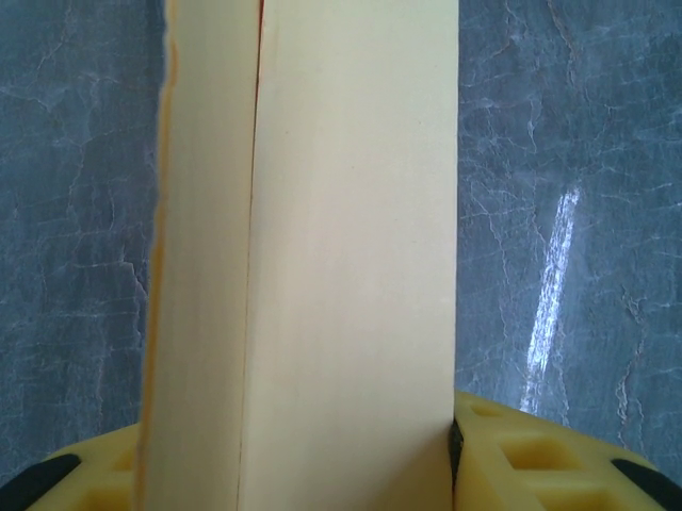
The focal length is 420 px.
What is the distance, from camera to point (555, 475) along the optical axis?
59mm

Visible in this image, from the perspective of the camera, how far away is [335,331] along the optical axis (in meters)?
0.072

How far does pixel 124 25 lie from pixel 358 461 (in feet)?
0.710

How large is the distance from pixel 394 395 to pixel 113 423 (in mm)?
150

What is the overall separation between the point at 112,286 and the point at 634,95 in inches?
9.68

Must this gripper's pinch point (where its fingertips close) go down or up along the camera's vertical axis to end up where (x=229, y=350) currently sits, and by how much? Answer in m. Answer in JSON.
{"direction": "up", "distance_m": 0.020}

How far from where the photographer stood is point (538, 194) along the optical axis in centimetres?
18.2

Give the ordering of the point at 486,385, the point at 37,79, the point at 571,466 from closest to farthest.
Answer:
the point at 571,466
the point at 486,385
the point at 37,79

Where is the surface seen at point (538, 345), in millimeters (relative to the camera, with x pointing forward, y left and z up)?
(174, -85, -37)

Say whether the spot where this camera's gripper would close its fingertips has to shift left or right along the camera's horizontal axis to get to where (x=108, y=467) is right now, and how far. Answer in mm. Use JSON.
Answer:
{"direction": "left", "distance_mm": 35}

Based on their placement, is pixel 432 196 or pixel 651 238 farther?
pixel 651 238

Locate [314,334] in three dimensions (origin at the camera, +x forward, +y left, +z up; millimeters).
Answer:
(71, 4, -13)

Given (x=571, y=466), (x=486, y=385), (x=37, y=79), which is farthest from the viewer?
(x=37, y=79)

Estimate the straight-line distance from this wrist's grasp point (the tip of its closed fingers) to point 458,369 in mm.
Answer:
94

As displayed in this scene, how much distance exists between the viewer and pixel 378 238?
0.246 ft

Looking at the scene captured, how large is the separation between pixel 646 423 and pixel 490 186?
0.115 meters

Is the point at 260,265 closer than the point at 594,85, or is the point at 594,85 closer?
the point at 260,265

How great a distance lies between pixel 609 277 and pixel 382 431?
15.3cm

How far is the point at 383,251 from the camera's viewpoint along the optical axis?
0.245 feet

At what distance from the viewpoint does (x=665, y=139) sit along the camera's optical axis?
0.183 m

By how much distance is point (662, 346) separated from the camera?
173 millimetres

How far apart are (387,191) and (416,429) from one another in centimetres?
4.2

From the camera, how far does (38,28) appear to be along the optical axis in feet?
0.641

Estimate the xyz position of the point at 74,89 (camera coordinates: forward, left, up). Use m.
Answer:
(0.191, 0.121, 0.077)

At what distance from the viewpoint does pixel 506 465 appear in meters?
0.061

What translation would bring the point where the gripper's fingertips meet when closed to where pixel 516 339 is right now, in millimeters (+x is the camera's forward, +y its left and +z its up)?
(81, -74, 0)

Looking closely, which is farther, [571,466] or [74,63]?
[74,63]
